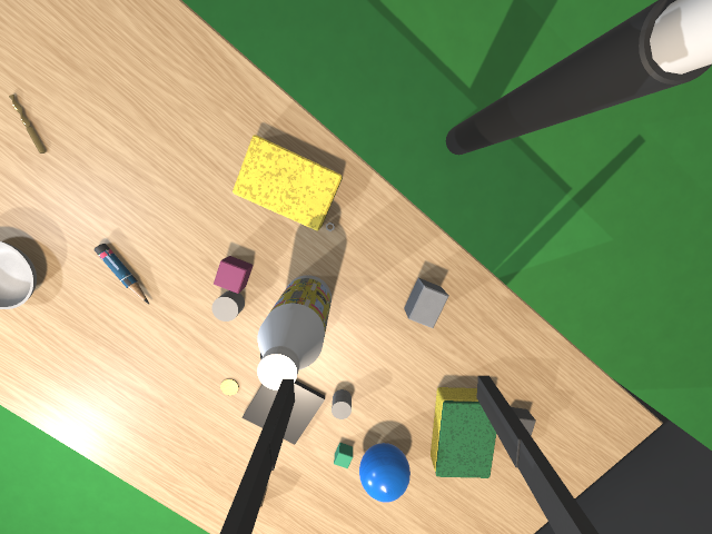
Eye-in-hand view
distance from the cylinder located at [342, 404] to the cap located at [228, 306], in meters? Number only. 0.187
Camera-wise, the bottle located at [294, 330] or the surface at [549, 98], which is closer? bottle located at [294, 330]
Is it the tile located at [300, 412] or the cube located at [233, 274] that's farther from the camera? tile
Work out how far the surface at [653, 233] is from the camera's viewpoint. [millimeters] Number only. 1164
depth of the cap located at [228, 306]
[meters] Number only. 0.405
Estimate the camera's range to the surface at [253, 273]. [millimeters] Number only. 423
